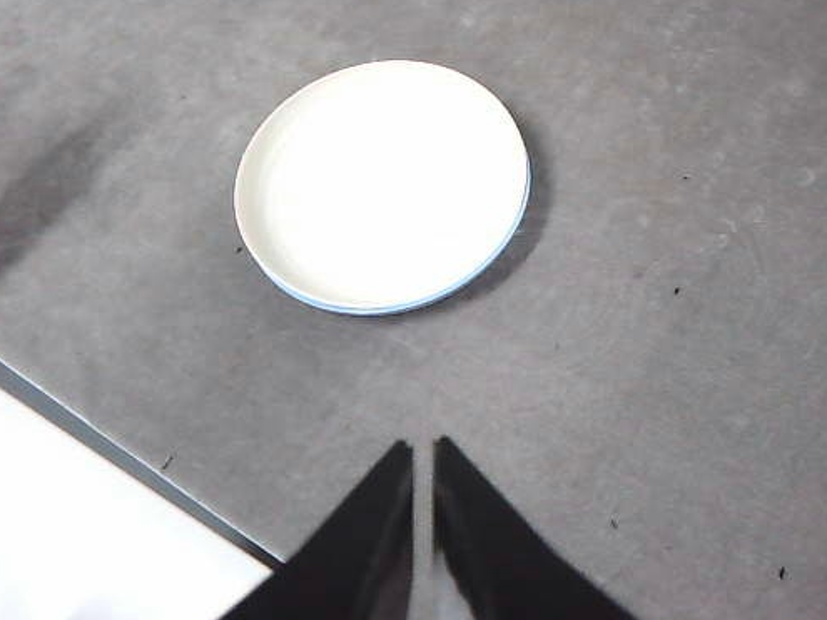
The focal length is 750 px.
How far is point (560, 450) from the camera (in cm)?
42.2
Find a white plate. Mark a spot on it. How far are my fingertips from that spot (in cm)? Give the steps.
Where the fingertips would meet: pixel (425, 464), depth ≈ 12.3 cm
White plate: pixel (376, 179), depth ≈ 54.0 cm
Forward = object depth - fingertip depth = 54.0 - 12.3 = 41.7 cm
Right of the fingertips ≈ -3.2 cm
Down from the fingertips ≈ -10.4 cm
Straight-line distance = √(forward² + right² + down²) = √(41.7² + (-3.2)² + (-10.4)²) = 43.1 cm
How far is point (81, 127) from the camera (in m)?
0.642
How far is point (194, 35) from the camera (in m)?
0.678
